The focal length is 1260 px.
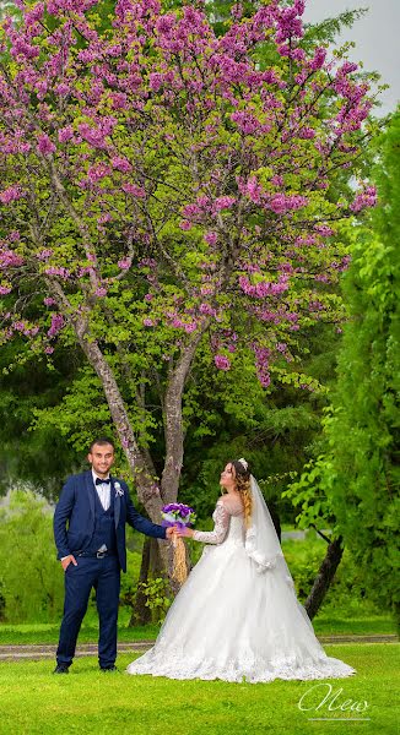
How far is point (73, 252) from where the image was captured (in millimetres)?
21969

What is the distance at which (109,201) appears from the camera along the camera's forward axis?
21.9 m

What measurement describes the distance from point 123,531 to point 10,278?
10583 millimetres

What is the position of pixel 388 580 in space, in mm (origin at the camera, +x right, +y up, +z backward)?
(1283, -1450, -8586)

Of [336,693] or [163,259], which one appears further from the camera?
[163,259]

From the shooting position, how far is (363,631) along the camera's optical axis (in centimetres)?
2780

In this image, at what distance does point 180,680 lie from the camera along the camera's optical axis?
12.0 m

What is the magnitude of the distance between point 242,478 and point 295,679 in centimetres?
224

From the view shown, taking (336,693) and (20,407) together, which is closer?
(336,693)

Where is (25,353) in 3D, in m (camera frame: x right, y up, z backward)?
(-3.33, 0.27, -24.02)

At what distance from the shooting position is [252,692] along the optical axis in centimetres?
1116

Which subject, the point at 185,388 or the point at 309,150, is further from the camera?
the point at 185,388

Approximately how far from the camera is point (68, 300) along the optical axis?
2169 cm

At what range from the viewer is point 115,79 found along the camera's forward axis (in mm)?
21188

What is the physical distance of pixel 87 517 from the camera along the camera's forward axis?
1252 cm

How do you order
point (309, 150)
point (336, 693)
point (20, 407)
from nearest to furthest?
point (336, 693) → point (309, 150) → point (20, 407)

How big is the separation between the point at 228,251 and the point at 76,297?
3259 mm

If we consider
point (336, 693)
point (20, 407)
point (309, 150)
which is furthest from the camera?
point (20, 407)

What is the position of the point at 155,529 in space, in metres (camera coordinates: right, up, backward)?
(-0.46, -1.68, -13.05)

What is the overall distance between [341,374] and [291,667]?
14.5 ft

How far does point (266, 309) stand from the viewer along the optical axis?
2192cm

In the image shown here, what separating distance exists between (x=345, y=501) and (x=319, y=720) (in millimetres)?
2053

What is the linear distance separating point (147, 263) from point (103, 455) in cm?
1037
